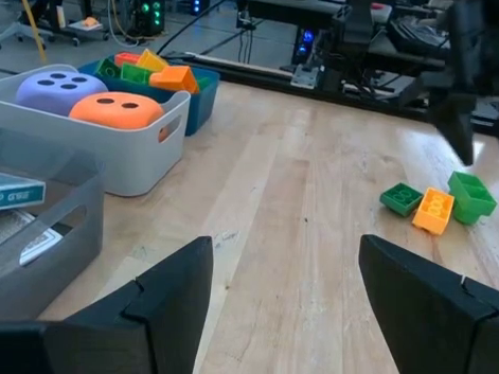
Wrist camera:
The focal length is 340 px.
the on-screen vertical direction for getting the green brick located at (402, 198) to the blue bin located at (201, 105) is up
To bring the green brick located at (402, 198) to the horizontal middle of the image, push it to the left.
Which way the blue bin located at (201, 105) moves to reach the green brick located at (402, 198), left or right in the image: right.
